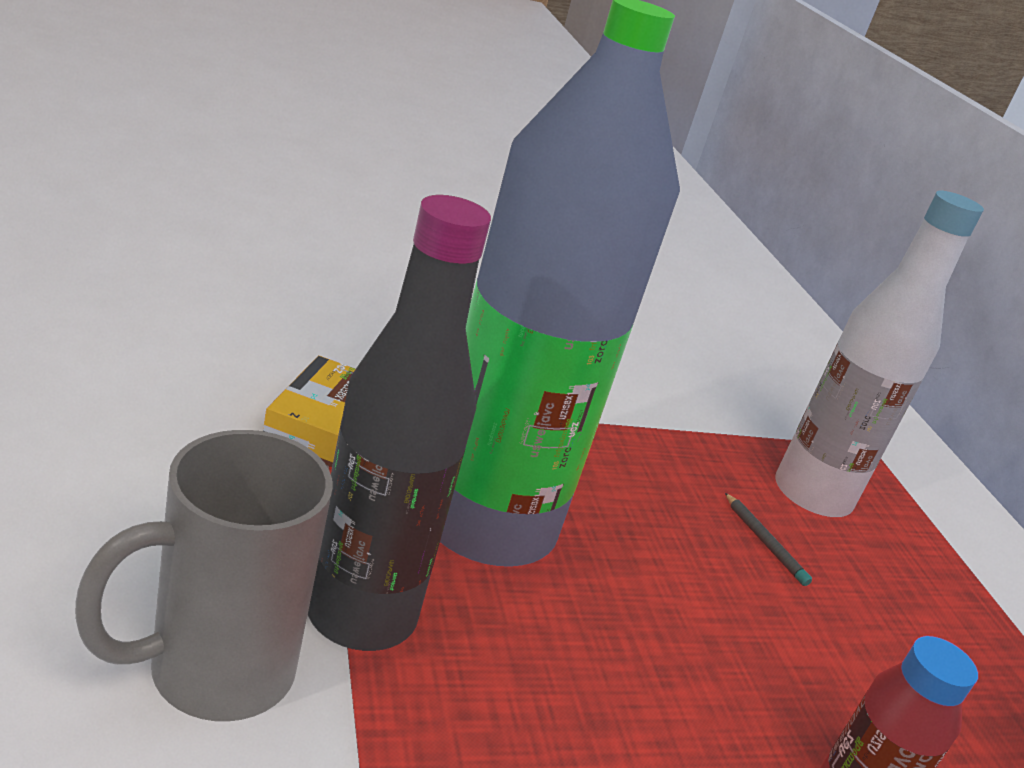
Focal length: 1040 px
Give me the direct distance from the spot at pixel x=335, y=374 to the pen at x=770, y=541. Tell me briefly.
=> Best guess: 12.1 inches.
Need to know the nearer one: the pen at x=770, y=541 or the bottle at x=908, y=711. Tell me briefly.
=> Going with the bottle.
Please determine how far apart the spot at pixel x=457, y=305 and the spot at pixel x=961, y=509 are. Answer in a sentence.
=> I'd say 20.5 inches.
Of the spot at pixel x=961, y=509 and the spot at pixel x=335, y=374, which sits deeper in the scene? Tell me briefly.
=> The spot at pixel x=961, y=509, I'd say.
Need depth of the spot at pixel x=656, y=287 from the camera. Answer in a sentence.
=> I'd estimate 39.4 inches.
The spot at pixel x=909, y=331 or the spot at pixel x=603, y=206: which one is farther away from the camera? Answer in a sentence.
=> I'd go with the spot at pixel x=909, y=331.
Camera-to-spot at pixel x=88, y=410 range? Tell me briefly.
=> 24.9 inches, roughly.
